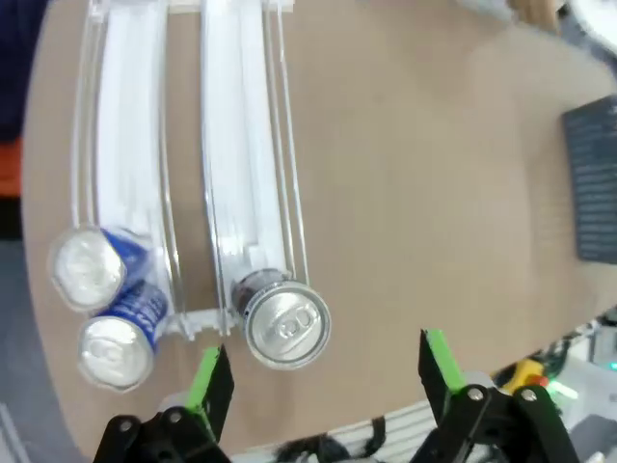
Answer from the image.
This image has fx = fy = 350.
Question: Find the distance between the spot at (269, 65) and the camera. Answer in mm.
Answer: 358 millimetres

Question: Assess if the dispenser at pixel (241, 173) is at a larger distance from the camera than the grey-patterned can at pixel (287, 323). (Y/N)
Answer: Y

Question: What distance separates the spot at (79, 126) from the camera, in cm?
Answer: 29.8 centimetres

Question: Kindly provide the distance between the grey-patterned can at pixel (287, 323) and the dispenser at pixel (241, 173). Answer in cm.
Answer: 18.5 centimetres

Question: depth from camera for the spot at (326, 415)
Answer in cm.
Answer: 37.6 centimetres

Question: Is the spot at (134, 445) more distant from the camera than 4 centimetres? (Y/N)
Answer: Y

